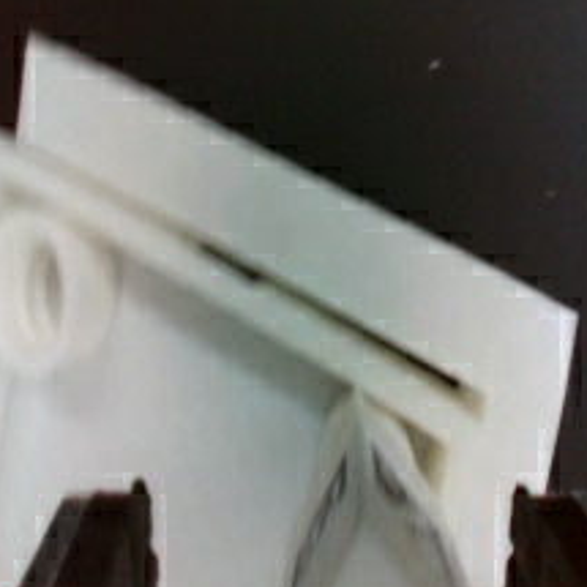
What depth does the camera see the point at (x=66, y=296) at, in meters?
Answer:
Its depth is about 0.142 m.
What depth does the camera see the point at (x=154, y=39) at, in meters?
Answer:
Its depth is about 0.159 m.
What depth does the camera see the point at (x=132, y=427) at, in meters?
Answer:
Its depth is about 0.164 m.
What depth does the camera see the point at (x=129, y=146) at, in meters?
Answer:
Its depth is about 0.134 m.
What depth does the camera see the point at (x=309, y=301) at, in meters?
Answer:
Its depth is about 0.129 m.
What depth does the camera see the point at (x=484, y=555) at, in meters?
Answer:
Its depth is about 0.122 m.
